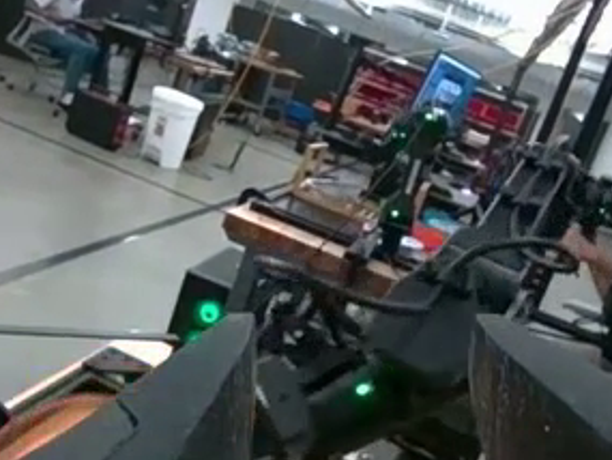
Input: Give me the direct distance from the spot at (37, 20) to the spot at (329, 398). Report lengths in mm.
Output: roughly 5795 mm
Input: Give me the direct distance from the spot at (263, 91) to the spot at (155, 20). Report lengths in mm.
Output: roughly 1056 mm
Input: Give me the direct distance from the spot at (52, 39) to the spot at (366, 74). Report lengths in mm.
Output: roughly 2774 mm
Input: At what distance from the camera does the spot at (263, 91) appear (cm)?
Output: roughly 565.4 cm
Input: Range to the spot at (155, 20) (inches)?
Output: roughly 223.0 in
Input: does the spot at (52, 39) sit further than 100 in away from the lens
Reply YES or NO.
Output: YES
